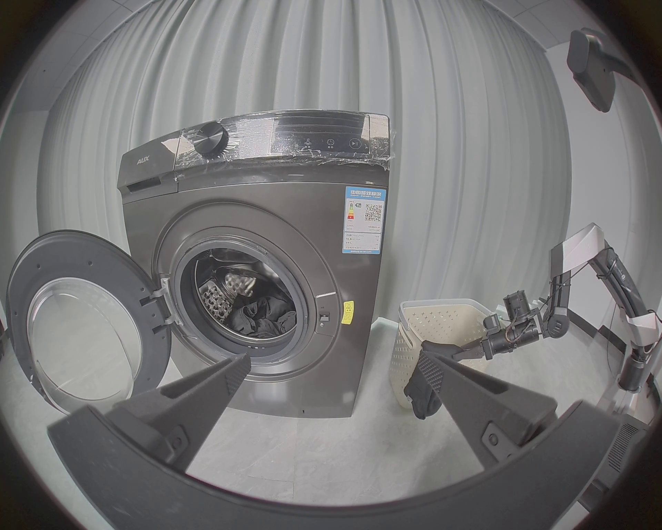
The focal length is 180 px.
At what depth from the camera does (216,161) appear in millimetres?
238

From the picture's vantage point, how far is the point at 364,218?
286 mm

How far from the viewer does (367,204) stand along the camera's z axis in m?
0.279

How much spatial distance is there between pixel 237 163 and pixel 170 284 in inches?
12.74

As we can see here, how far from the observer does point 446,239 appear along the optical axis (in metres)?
0.861

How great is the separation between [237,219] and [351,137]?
0.234 metres

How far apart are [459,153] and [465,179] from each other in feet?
0.534

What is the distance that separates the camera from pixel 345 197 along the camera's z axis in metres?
0.274

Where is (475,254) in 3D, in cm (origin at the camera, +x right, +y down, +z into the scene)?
(86.1, -6.2, 89.3)

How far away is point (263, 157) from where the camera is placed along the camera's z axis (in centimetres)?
24.2

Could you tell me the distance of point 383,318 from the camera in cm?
108.1

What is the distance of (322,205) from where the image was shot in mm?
278

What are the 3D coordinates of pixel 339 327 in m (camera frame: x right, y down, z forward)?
(0.017, 0.130, 0.360)

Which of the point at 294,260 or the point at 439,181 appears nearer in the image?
the point at 294,260

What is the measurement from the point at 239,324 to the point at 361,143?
56.2 cm

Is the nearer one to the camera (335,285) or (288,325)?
(335,285)

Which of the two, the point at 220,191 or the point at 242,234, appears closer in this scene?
the point at 220,191

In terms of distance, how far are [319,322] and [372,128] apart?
36.6cm

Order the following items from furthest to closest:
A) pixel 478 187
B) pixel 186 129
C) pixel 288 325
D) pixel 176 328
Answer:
pixel 478 187 > pixel 288 325 > pixel 176 328 > pixel 186 129

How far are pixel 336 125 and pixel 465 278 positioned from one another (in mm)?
1111

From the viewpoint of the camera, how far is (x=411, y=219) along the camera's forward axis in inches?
33.52

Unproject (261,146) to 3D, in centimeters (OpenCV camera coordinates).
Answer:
(-10.8, -18.3, 23.7)

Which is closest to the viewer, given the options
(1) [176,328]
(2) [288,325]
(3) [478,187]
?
(1) [176,328]
